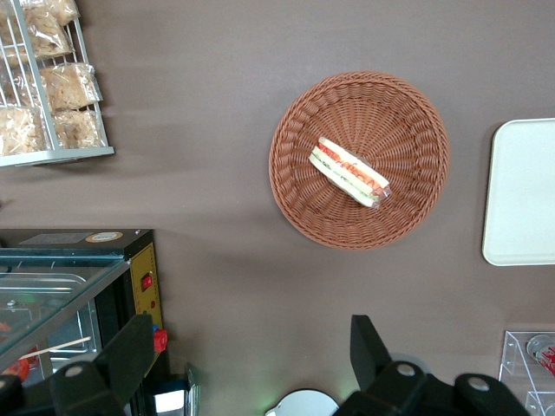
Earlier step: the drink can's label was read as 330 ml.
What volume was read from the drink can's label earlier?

330 ml

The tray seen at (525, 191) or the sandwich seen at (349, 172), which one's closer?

the sandwich

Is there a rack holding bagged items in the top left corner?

Yes, there is

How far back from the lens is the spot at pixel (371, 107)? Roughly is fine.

about 0.57 m

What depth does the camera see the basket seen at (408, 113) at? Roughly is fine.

about 0.55 m

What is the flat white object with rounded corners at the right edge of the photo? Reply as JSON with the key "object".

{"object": "white tray"}

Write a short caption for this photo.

Robot's view of food items on a grey table

